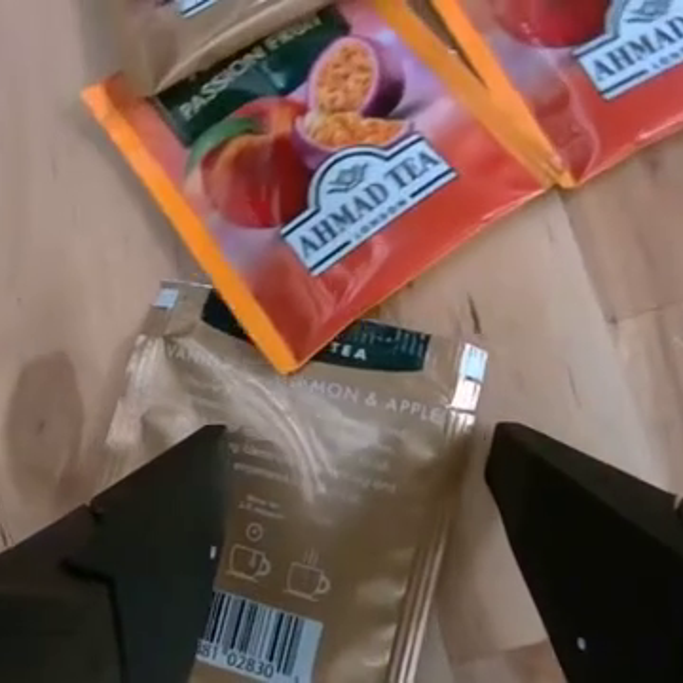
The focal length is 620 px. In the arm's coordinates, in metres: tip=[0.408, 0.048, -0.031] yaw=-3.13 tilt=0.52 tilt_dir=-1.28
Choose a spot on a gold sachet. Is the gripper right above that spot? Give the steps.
Gold sachet: pixel (313, 482)
Spot straight below the gripper: (374, 445)
Gap right in the picture: about -0.011 m
Gap up in the picture: about -0.006 m
Picture right, in the arm's axes = (cos(yaw), sin(yaw)) = (cos(-3.13), sin(-3.13)) = (-1.000, -0.012)
Picture up, in the arm's axes = (-sin(yaw), cos(yaw)) = (0.012, -1.000)
Move = gap right * picture right + gap up * picture up = -0.011 * (-1.000, -0.012) + (-0.006) * (0.012, -1.000) = (0.011, 0.006) m
Target = tip + move = (0.408, 0.048) + (0.011, 0.006) = (0.419, 0.054) m
Length of the move = sqrt(0.011^2 + 0.006^2) = 0.013 m
Lined up (within 0.02 m)? 0.013 < 0.02, so yes
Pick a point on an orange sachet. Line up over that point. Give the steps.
Orange sachet: pixel (323, 171)
Spot straight below the gripper: (374, 445)
Gap right in the picture: about -0.009 m
Gap up in the picture: about 0.051 m
Picture right, in the arm's axes = (cos(yaw), sin(yaw)) = (cos(-3.13), sin(-3.13)) = (-1.000, -0.012)
Picture up, in the arm's axes = (-sin(yaw), cos(yaw)) = (0.012, -1.000)
Move = gap right * picture right + gap up * picture up = -0.009 * (-1.000, -0.012) + 0.051 * (0.012, -1.000) = (0.010, -0.051) m
Target = tip + move = (0.408, 0.048) + (0.010, -0.051) = (0.418, -0.003) m
Length of the move = sqrt(0.010^2 + (-0.051)^2) = 0.052 m
Lined up before moving (within 0.02 m)? 0.052 >= 0.02, so no
